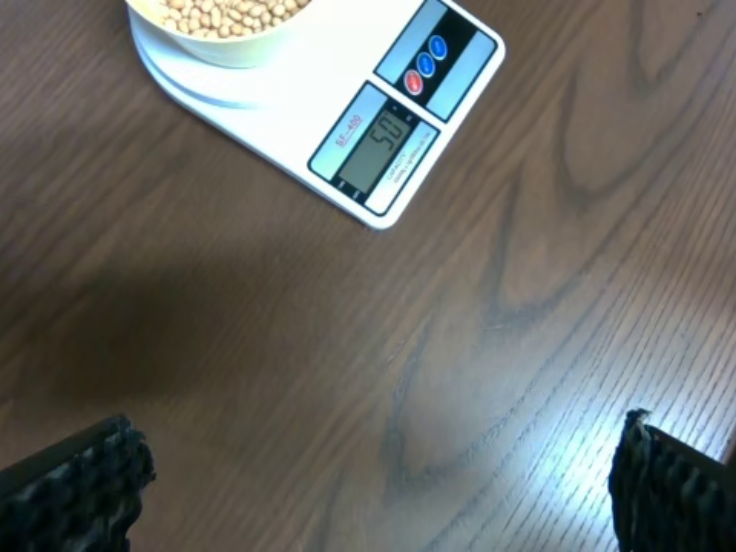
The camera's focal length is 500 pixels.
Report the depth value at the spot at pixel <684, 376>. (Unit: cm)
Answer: 30 centimeters
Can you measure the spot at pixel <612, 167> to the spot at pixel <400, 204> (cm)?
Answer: 15 centimeters
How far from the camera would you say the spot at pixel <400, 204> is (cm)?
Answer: 30 centimeters
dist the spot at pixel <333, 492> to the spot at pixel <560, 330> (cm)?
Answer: 17 centimeters
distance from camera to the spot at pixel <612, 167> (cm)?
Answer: 32 centimeters
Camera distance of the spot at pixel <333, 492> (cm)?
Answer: 28 centimeters
